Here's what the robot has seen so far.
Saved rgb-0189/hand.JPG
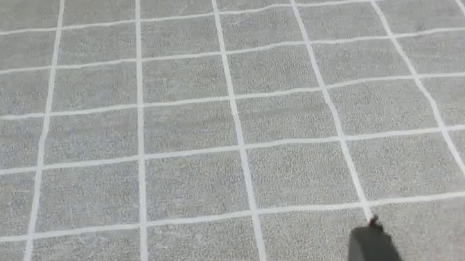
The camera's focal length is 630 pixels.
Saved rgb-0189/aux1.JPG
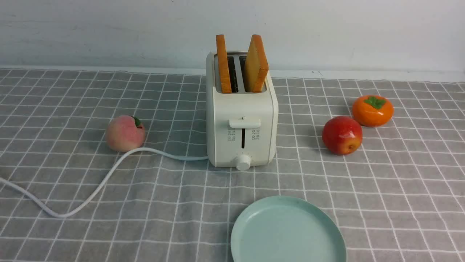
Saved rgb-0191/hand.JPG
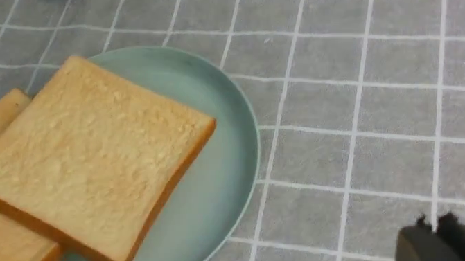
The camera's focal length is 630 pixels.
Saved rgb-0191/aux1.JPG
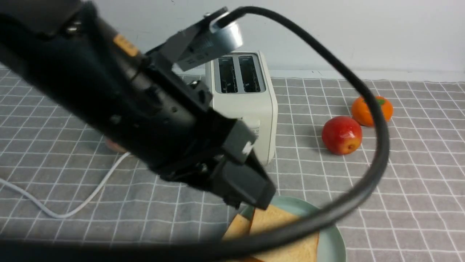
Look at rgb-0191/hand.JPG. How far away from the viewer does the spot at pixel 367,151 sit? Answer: The camera depth at the spot at pixel 367,151 is 38.3 centimeters.
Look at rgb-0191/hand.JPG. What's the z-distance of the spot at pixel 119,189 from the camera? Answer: Measured from the camera, the spot at pixel 119,189 is 35.7 centimeters away.
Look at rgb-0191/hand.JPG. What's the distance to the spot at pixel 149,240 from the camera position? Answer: The distance from the camera to the spot at pixel 149,240 comes out to 37.7 centimeters.
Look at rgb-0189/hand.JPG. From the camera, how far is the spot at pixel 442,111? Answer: The spot at pixel 442,111 appears at a camera distance of 29.5 centimeters.
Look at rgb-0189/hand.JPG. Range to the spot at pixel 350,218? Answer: The z-distance from the camera to the spot at pixel 350,218 is 25.4 centimeters.
